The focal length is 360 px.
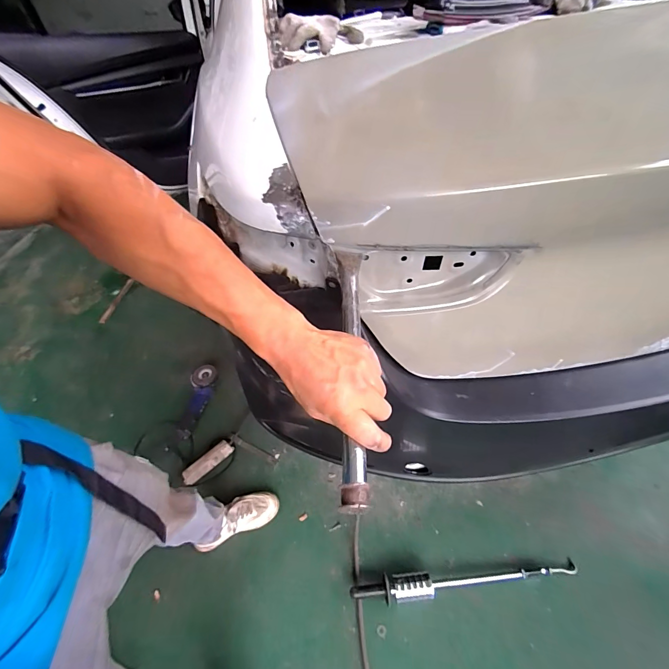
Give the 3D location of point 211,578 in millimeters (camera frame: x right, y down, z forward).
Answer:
(-370, 732, 1068)

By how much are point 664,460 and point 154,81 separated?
8.407 ft

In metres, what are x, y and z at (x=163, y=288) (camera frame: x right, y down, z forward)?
(-0.153, -0.041, 0.319)

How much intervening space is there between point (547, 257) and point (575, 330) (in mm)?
156

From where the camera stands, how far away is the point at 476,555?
3.447ft

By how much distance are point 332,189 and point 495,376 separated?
0.422m

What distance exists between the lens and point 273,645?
95.4 centimetres

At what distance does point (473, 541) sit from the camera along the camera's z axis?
107.8 cm

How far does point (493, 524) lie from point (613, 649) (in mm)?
362

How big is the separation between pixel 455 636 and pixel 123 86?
2420 millimetres

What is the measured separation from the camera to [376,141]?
0.465 meters

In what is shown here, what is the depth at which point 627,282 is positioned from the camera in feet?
1.655

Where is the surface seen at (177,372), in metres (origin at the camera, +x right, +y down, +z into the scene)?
(-0.702, 0.171, 1.590)

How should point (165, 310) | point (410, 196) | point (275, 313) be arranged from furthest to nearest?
point (165, 310), point (410, 196), point (275, 313)

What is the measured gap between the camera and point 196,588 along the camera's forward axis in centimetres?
105.2

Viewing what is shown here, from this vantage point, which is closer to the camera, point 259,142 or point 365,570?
point 259,142

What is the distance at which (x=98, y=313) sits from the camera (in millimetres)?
1986

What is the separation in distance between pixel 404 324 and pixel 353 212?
0.628ft

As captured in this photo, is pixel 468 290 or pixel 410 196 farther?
pixel 468 290

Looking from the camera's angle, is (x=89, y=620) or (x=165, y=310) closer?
(x=89, y=620)

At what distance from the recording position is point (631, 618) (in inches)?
37.22

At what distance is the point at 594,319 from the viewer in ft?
1.765

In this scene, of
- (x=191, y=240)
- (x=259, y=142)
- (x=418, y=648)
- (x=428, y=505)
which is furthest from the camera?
(x=428, y=505)
